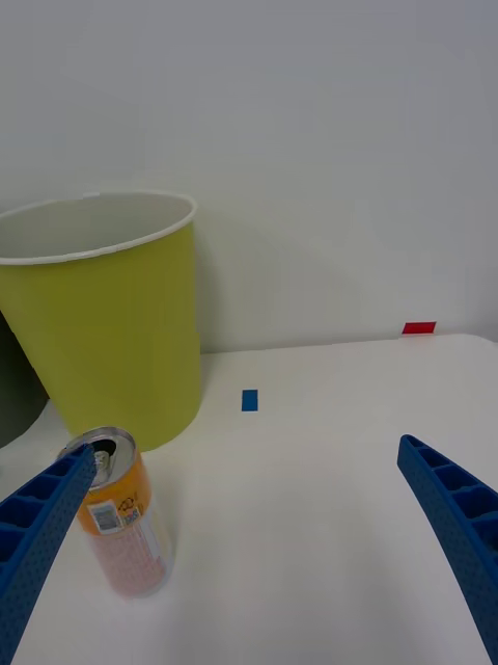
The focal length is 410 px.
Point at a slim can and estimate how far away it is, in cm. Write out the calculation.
Pixel: (119, 515)
Edges: (80, 525), (153, 500)
Size in pixels = sqrt((153 - 80)^2 + (525 - 500)^2) = 77 px
Actual size: about 4.7 cm
Distance from the camera = focal length * actual size / size in pixels = 410 * 4.7 / 77 = 25.0 cm
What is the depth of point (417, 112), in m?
0.418
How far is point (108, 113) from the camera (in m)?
0.412
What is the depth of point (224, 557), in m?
0.328
